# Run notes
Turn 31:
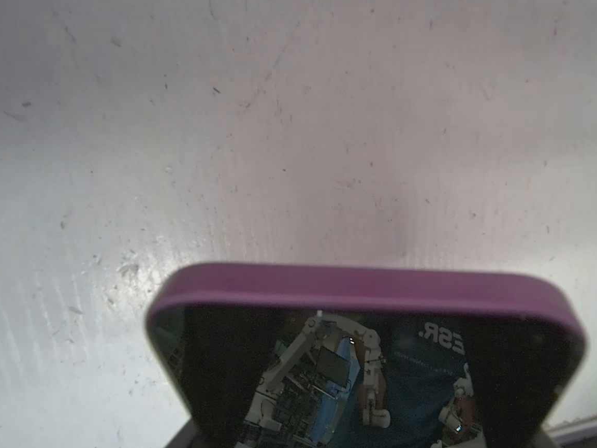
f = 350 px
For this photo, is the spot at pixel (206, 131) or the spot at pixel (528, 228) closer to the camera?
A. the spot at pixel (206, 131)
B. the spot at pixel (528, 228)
A
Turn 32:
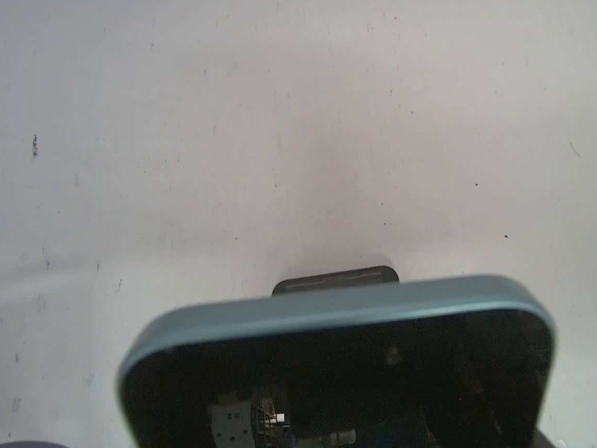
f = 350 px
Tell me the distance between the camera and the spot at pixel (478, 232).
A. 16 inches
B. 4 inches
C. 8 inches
C
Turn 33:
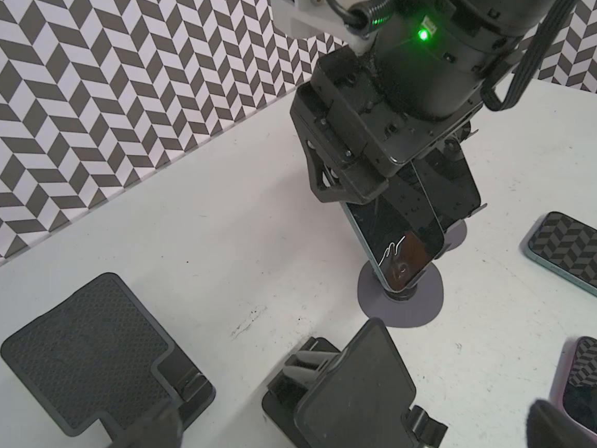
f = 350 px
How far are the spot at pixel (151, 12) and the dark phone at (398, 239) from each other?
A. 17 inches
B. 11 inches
A
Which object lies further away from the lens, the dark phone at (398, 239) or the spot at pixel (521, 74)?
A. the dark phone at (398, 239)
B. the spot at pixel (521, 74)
A
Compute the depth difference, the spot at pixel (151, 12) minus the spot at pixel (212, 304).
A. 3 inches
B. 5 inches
B
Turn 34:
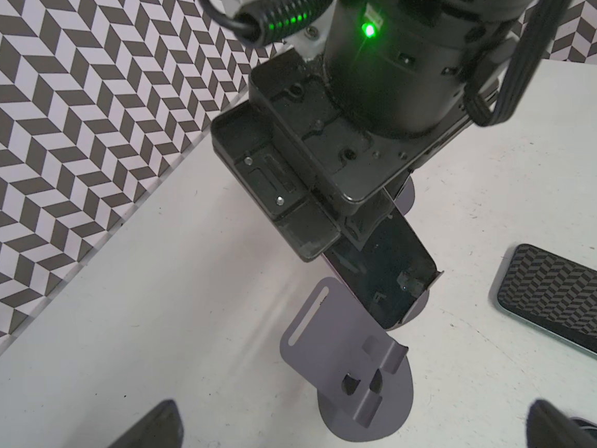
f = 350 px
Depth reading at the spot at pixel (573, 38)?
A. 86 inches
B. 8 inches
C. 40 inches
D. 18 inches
D
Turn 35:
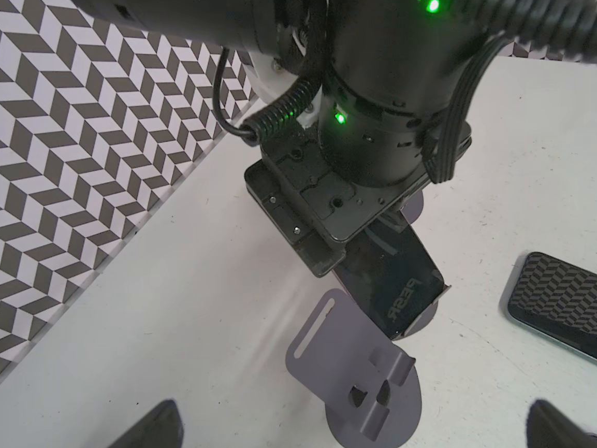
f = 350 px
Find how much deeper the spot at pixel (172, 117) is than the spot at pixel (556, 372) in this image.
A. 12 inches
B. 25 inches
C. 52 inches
A
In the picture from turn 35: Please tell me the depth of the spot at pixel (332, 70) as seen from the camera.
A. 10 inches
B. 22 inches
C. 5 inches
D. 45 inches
C
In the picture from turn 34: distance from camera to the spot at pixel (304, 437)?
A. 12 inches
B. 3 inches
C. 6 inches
A
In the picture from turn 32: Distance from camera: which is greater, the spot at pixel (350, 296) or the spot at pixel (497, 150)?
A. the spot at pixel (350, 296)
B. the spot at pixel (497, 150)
B
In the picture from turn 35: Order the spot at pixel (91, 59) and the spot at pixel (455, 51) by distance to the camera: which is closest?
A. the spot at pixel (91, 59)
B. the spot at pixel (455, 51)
B
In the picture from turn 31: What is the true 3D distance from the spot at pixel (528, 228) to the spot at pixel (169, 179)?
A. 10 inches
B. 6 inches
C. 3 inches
B
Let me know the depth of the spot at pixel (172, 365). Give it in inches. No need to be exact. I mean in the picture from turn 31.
3 inches
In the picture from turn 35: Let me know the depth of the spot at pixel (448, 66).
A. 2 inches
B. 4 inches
B
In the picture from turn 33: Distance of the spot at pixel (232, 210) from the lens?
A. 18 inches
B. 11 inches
A
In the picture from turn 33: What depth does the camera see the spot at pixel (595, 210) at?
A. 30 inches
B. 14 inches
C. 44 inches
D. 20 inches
B
